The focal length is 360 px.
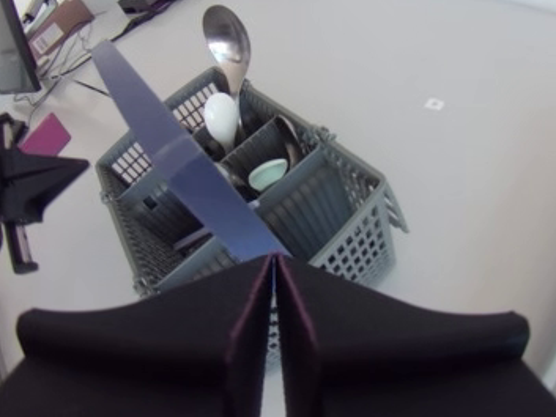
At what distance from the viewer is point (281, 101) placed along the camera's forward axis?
1.446ft

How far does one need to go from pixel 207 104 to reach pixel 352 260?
0.486 feet

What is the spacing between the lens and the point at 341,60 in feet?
1.462

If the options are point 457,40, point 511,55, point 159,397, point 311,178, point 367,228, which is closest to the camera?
point 159,397

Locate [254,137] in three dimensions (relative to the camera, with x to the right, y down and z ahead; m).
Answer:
(-0.017, -0.050, 0.252)

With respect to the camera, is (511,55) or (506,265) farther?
(511,55)

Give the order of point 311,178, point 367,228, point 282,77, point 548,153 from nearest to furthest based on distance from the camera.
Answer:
point 367,228 → point 311,178 → point 548,153 → point 282,77

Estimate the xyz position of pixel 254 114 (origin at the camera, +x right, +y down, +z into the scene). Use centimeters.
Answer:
(-1.9, -7.7, 28.6)

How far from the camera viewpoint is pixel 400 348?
0.043 m

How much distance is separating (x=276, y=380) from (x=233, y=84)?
24.2 centimetres

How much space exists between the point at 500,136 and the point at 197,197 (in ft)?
1.015

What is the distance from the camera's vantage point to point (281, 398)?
25.3 cm

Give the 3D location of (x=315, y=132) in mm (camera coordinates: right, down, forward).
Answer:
(24, -48, 224)

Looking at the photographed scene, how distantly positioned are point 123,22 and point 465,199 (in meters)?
1.124

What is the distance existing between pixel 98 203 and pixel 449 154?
0.453 m

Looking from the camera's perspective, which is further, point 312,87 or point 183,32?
point 183,32

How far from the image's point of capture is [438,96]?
35.2cm

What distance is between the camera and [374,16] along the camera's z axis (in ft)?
1.569

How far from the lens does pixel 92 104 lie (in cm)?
68.1

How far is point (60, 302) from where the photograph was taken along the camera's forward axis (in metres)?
0.397

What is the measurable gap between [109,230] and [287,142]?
0.300 meters

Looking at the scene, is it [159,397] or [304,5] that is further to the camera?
[304,5]

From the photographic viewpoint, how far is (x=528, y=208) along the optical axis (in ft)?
0.829
